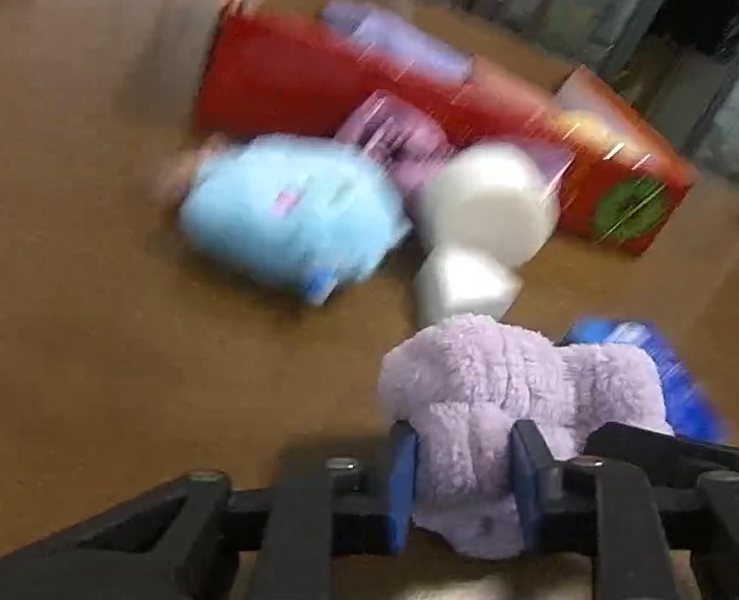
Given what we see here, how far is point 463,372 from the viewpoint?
14.7cm

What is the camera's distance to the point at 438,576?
0.558 ft

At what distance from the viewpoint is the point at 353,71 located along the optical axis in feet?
1.017

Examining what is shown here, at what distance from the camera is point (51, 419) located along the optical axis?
0.162 meters

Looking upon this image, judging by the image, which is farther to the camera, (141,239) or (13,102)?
(13,102)

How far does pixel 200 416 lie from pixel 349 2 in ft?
1.386

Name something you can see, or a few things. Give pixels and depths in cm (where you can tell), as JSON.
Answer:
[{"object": "fluffy lilac towel", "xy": [521, 392], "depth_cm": 14.7}, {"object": "round white sponge", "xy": [488, 211], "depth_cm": 27.9}, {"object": "blue plush", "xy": [293, 218], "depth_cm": 23.1}, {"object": "white wedge sponge", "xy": [460, 285], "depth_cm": 26.3}, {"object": "blue packet", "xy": [645, 345]}, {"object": "red box", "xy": [319, 87], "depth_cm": 31.5}]

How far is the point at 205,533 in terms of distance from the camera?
0.085 m

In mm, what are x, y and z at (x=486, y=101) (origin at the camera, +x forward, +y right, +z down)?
(330, 63, -111)

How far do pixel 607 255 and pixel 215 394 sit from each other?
0.302 metres

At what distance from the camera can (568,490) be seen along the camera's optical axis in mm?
98

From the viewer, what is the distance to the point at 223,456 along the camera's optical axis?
17.8 cm

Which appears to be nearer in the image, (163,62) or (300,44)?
(300,44)

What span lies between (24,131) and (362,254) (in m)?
0.177

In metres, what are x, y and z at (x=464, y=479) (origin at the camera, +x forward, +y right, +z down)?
(0.137, 0.021, 0.041)

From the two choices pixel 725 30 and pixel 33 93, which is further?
pixel 725 30

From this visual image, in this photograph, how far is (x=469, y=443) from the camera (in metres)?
0.139

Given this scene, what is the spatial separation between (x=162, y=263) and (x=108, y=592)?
7.11 inches
